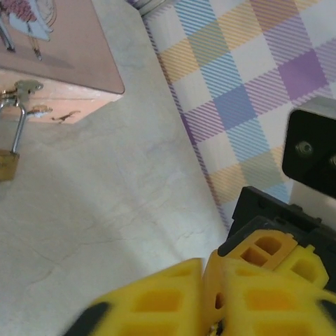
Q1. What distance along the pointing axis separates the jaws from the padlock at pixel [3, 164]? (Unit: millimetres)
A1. 145 mm.

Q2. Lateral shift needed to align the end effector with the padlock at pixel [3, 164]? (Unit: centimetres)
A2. Left 17.9 cm.

